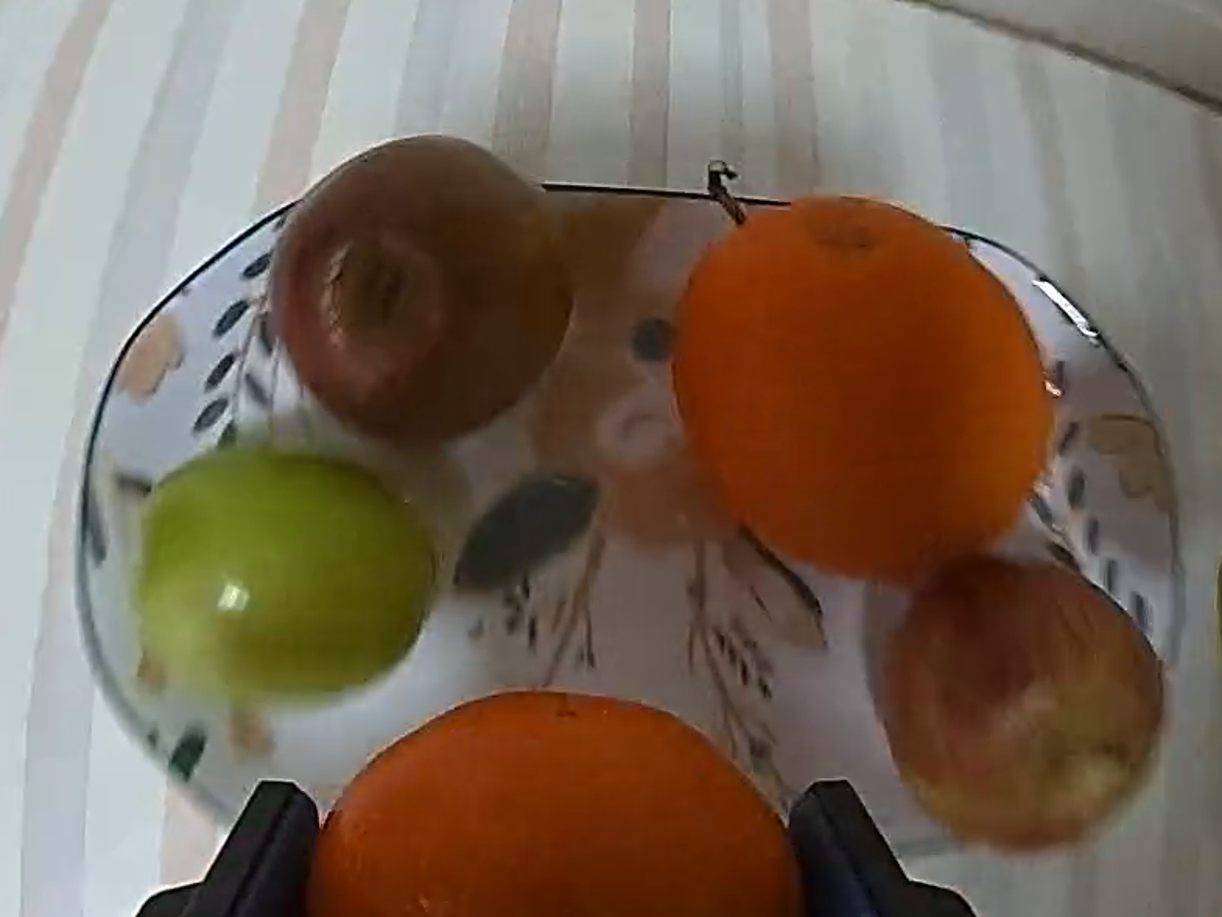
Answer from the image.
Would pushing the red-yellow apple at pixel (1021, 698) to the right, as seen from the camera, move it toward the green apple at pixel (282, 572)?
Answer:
no
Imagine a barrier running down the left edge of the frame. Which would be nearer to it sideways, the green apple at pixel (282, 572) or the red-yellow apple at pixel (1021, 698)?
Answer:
the green apple
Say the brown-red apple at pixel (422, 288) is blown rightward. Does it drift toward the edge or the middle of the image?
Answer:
the middle
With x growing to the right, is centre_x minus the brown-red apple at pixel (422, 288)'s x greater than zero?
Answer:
yes
